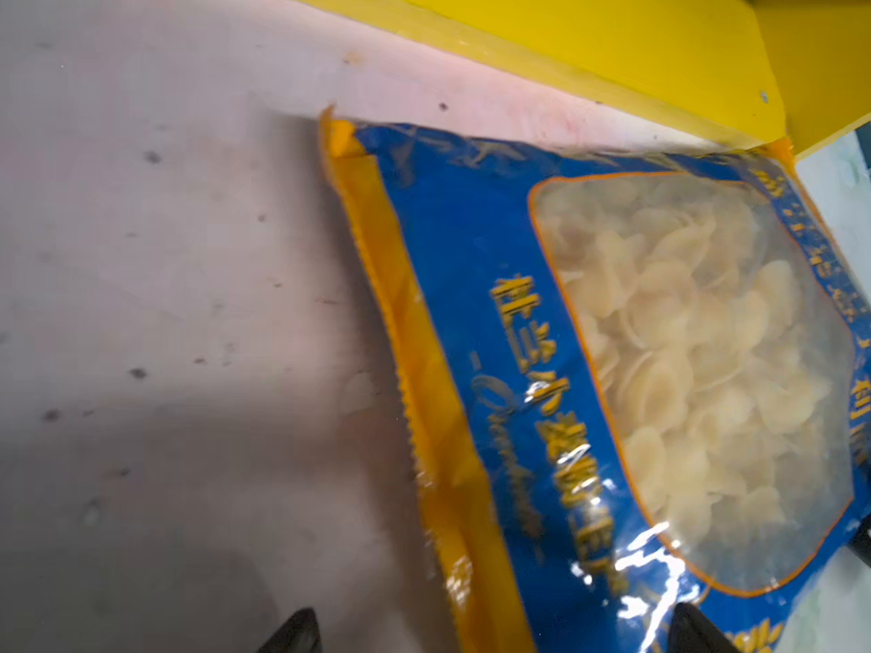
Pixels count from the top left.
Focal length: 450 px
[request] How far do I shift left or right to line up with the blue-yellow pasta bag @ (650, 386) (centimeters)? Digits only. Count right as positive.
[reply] 4.8
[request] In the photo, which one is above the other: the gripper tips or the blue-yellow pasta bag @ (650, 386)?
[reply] The blue-yellow pasta bag @ (650, 386).
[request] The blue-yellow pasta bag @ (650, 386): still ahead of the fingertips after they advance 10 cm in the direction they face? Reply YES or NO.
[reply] NO.
